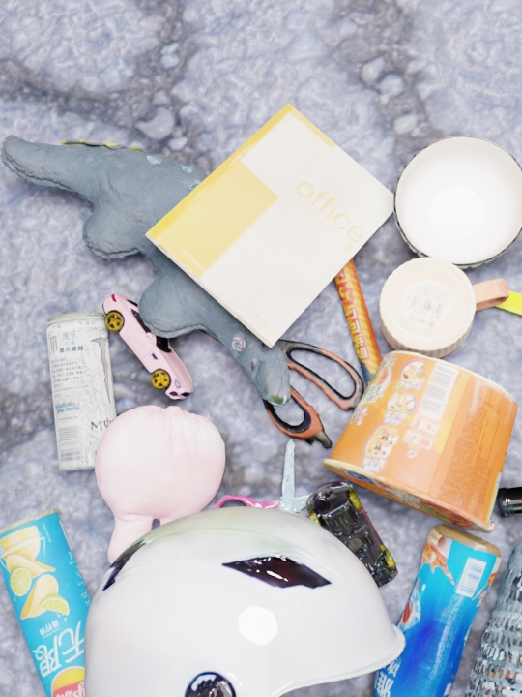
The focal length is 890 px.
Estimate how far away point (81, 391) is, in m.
0.816
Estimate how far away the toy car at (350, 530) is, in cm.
80.4
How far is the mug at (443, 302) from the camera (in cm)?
77.3
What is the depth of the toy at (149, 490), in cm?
81.7
